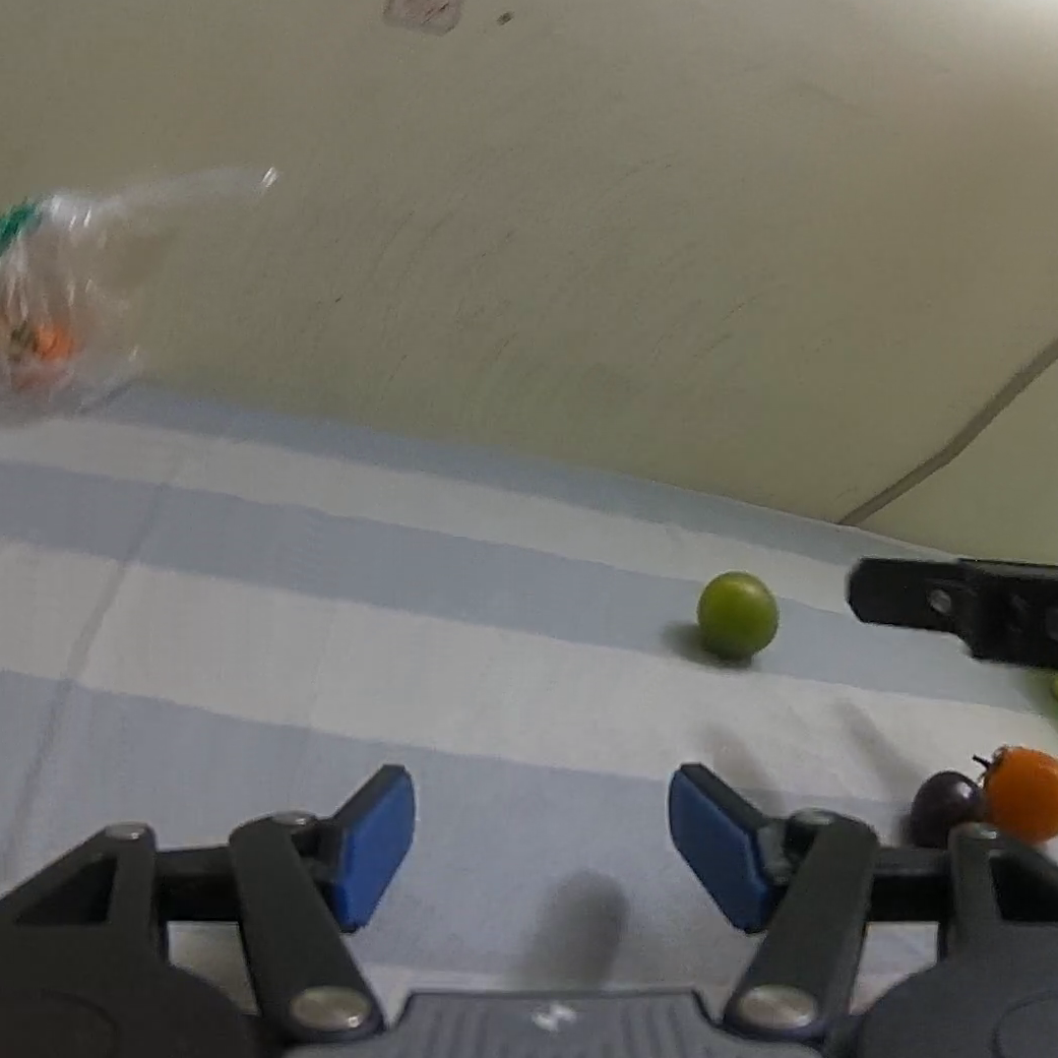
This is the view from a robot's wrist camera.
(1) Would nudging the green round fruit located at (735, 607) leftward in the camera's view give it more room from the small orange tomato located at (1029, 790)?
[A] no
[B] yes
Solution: B
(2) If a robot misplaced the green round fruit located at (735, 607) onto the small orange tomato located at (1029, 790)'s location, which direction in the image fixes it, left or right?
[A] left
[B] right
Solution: A
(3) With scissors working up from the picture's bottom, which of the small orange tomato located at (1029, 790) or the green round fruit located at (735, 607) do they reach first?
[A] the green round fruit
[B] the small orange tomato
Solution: B
